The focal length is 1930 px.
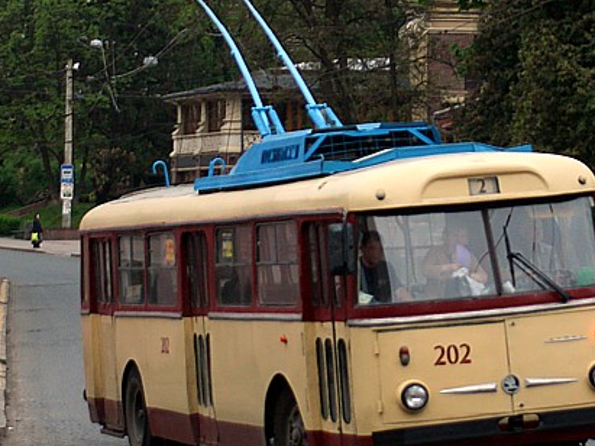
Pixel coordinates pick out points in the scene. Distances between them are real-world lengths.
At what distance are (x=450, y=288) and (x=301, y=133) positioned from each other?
303cm

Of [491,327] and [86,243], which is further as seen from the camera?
[86,243]

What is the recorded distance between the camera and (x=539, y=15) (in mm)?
33817

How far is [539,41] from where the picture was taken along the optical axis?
109 feet

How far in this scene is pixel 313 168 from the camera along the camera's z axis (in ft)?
52.4

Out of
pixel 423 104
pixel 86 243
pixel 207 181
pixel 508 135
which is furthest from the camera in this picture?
pixel 423 104

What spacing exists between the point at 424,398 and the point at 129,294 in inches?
247

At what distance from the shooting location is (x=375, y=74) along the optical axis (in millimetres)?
50893

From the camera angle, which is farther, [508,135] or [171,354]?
[508,135]

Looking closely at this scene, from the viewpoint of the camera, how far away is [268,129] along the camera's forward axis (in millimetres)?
21694

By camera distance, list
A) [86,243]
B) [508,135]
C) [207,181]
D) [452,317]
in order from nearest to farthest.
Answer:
[452,317], [207,181], [86,243], [508,135]

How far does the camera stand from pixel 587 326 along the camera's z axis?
1437cm

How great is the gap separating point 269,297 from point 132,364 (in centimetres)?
417

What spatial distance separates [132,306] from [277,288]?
407 centimetres

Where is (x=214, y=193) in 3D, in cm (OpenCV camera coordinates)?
(-74, -27, 1749)

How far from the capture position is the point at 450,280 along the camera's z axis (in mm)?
14263

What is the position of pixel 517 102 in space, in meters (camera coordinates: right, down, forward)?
(3.95, -2.17, 34.58)

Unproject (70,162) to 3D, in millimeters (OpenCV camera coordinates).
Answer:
(-9108, -2423, 78362)

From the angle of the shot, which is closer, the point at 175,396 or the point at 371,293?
the point at 371,293

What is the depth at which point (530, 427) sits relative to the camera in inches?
553

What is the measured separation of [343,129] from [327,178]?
5.45 ft

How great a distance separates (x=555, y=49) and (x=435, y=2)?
16183 millimetres

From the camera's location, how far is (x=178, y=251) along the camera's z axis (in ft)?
59.2
